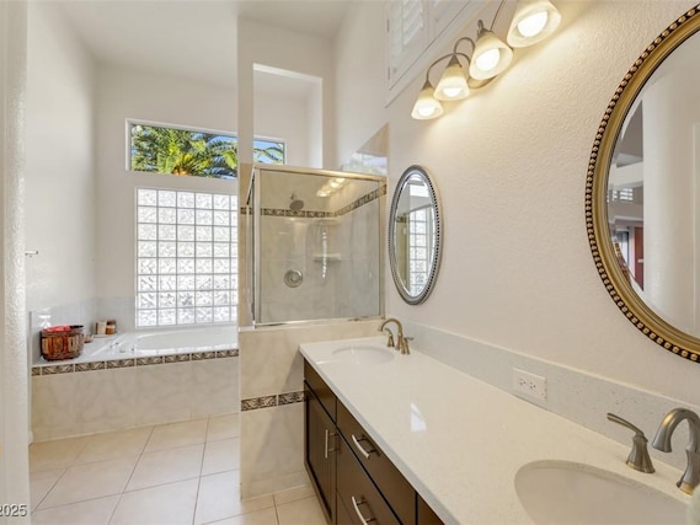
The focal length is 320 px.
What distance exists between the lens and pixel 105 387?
2568mm

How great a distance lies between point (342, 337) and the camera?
198 cm

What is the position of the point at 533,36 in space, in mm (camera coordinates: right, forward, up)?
(576, 997, 711)

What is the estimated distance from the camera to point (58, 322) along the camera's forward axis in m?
2.85

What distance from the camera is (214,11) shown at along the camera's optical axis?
274 centimetres

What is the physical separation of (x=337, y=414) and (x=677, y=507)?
0.99m

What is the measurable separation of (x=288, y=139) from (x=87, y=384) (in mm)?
3243

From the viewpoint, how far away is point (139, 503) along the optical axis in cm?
179

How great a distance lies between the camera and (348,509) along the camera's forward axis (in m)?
1.21

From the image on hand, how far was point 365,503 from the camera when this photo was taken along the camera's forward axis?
3.41 ft

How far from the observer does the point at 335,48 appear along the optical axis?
2.90 meters

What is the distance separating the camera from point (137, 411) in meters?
2.63

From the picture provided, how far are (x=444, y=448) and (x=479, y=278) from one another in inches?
28.6

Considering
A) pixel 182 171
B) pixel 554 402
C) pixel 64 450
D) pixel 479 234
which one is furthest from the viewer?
pixel 182 171

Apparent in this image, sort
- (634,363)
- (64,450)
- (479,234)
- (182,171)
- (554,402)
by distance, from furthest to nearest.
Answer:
1. (182,171)
2. (64,450)
3. (479,234)
4. (554,402)
5. (634,363)

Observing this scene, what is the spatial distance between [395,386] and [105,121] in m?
4.34

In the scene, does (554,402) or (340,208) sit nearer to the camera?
(554,402)

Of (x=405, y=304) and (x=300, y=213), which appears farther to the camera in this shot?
(x=300, y=213)

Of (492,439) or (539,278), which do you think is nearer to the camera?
(492,439)

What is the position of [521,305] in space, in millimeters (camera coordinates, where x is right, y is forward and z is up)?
(610, 1133, -154)

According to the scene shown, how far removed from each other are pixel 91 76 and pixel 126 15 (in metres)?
1.05

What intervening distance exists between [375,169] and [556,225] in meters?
1.44

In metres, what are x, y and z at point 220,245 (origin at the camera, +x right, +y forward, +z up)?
(-1.68, 4.12, 0.22)
